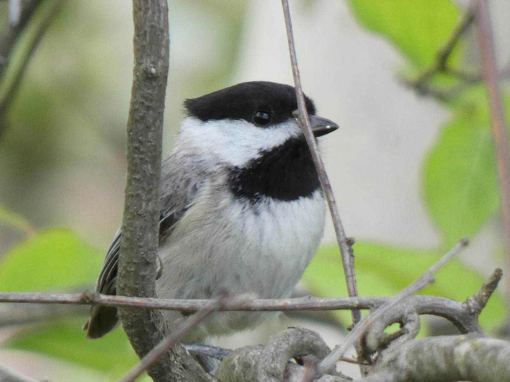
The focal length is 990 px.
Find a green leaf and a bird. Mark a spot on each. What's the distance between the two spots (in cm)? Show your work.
Green leaf: at (395, 277), depth ≈ 23.8 cm
Bird: at (232, 207), depth ≈ 22.6 cm
Difference across the image ≈ 4.3 cm
Depth difference = 23.8 - 22.6 = 1.2 cm
Distance = √(difference across the image² + depth difference²) = √(4.3² + 1.2²) = 4.5 cm
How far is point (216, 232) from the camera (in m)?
0.224
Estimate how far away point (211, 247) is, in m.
0.224
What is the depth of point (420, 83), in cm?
25.1
